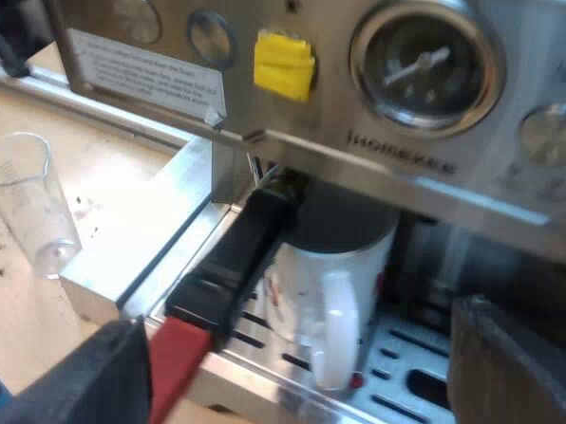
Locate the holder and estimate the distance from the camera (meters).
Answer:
(237, 253), 0.241 meters

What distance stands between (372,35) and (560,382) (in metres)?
0.127

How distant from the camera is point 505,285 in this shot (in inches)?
14.78

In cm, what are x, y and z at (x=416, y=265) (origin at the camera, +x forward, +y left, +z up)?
(40.4, -9.3, -3.7)

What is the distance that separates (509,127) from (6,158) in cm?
36.8

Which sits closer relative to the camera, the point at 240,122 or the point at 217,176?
the point at 240,122

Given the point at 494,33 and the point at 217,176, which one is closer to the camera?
the point at 494,33

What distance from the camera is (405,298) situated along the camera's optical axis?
0.402 metres

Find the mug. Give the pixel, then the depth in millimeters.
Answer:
[330,268], 302 millimeters

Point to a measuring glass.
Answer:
(27, 197)

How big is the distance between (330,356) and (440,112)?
0.149 metres

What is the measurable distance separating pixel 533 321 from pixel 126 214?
0.306 meters

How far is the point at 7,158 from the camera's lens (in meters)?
0.429

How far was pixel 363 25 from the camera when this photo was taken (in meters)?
0.177

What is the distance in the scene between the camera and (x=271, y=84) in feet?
0.664

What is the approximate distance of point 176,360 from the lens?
8.37 inches

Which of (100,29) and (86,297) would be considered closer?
(100,29)

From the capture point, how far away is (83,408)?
86mm

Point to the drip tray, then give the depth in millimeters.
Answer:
[411, 373], 364 millimeters

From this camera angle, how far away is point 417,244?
388mm

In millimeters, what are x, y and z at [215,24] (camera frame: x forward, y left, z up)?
(201, 23, 64)

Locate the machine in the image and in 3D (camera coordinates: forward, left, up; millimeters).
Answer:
(430, 164), at (203, -52, 17)

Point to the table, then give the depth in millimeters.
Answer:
[12,306], 456 millimeters
